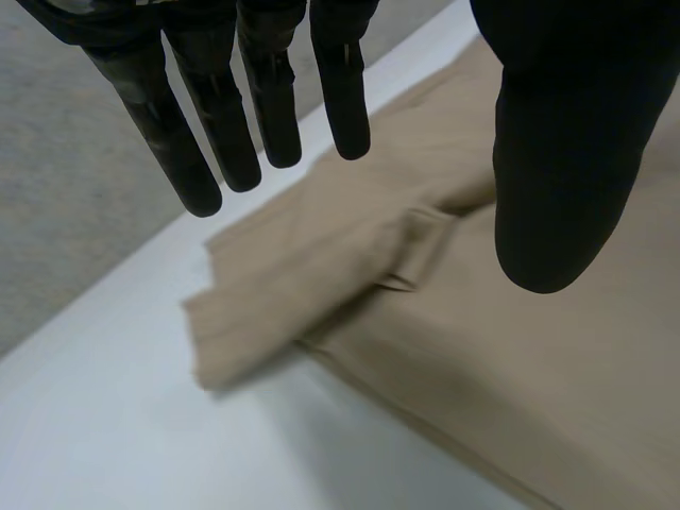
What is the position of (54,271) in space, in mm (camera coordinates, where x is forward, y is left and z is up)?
(625, 433, -20)

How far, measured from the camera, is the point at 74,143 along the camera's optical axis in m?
0.599

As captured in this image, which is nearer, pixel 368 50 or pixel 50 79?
pixel 50 79

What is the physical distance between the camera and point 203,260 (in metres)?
0.575

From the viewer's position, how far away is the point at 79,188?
2.018ft

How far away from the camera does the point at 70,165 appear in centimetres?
60.3

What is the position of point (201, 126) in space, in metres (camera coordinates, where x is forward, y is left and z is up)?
(0.680, 0.229, 0.216)

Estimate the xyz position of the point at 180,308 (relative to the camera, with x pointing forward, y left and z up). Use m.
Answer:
(0.510, 0.197, -0.061)

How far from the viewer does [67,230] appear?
2.037 feet

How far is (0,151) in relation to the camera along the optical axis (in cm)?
55.8

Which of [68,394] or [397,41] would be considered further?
[397,41]

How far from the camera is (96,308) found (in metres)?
0.594

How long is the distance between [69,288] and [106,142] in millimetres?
232

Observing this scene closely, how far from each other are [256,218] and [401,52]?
0.487 metres

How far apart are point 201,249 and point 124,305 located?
0.417 feet

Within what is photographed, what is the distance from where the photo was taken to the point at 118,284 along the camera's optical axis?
0.619 meters

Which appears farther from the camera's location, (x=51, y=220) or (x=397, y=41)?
(x=397, y=41)

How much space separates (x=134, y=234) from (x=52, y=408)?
11.60 inches

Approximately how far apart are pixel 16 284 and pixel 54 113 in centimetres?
25.4

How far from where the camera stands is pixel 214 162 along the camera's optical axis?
71.2 cm

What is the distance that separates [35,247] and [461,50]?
28.96 inches
